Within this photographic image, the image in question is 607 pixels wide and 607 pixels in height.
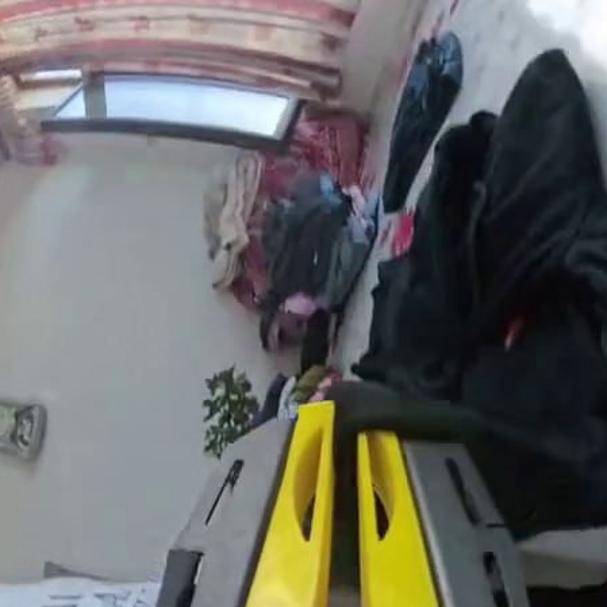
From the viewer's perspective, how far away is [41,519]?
1376 millimetres

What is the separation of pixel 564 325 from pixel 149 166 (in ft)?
8.19

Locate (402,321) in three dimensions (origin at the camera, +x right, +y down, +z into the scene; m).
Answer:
(0.129, 0.020, 0.488)

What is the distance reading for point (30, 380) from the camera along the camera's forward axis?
1.63m

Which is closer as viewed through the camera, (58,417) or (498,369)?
(498,369)

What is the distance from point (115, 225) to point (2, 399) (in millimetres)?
1122

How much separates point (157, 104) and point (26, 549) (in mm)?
2510

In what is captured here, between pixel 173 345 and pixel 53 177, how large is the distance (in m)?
1.52

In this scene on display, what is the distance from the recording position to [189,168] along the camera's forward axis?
7.510ft

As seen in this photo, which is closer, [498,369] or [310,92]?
[498,369]

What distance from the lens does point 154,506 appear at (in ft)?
4.85

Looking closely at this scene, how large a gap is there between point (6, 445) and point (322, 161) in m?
2.08

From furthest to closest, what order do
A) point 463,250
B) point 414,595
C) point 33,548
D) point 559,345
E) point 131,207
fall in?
1. point 131,207
2. point 33,548
3. point 463,250
4. point 559,345
5. point 414,595

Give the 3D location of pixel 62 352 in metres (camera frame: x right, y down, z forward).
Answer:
(-1.223, 0.178, 1.712)

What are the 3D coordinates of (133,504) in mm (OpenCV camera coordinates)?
(-809, 875, 1468)

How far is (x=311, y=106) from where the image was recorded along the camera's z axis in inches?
77.72

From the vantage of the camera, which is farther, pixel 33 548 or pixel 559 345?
pixel 33 548

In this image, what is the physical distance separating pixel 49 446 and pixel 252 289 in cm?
126.9

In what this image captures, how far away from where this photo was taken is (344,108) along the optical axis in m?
1.97

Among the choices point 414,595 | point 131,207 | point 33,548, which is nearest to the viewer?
point 414,595

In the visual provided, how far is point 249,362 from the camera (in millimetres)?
1826

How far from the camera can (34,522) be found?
1.36 m

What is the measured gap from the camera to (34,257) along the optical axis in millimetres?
1919
